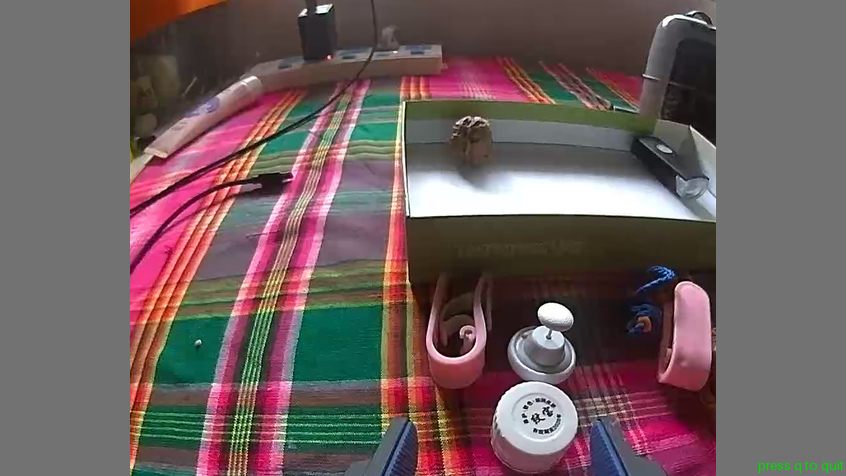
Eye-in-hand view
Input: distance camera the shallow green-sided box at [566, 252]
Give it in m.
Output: 0.168 metres.
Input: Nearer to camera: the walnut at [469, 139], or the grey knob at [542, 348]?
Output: The grey knob.
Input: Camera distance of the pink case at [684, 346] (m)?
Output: 0.121 metres.
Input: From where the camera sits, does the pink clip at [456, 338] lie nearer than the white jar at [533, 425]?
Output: No.
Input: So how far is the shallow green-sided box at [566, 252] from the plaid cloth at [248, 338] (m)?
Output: 0.147 metres.
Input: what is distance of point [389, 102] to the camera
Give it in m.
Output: 0.365 metres.
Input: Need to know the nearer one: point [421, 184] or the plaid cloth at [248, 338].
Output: The plaid cloth at [248, 338].
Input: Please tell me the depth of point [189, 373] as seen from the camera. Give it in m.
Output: 0.146 metres.
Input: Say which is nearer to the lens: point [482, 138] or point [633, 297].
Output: Point [633, 297].
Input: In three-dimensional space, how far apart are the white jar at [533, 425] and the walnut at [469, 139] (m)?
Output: 0.183 metres.
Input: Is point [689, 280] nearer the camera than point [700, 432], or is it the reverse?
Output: Point [700, 432].
